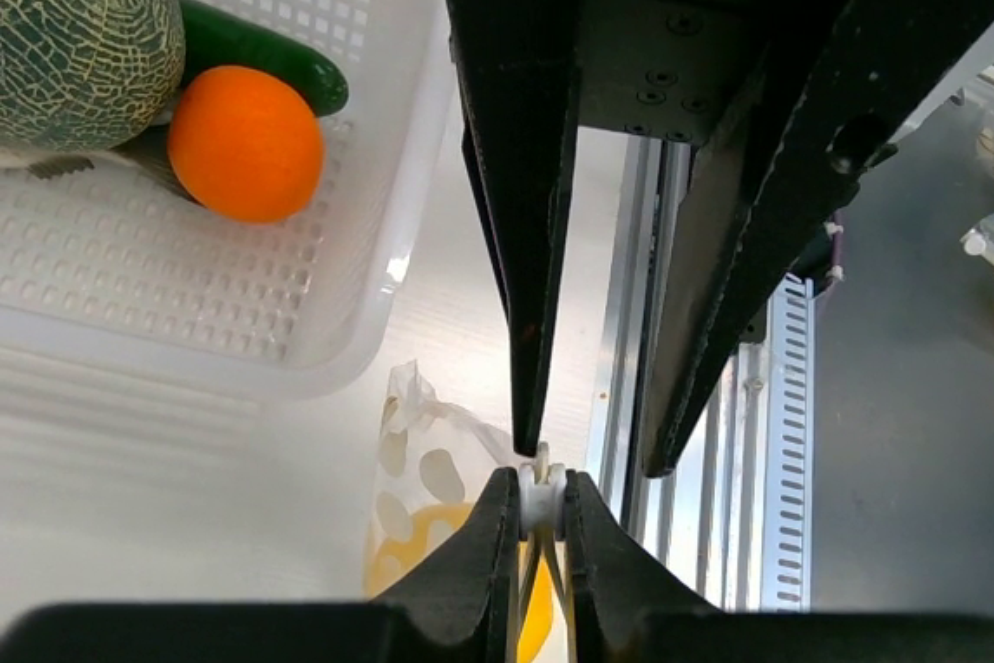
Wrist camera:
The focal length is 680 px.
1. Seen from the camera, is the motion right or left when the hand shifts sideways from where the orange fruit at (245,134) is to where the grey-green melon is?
Left.
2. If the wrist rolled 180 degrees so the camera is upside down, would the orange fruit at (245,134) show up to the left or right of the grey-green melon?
Left.
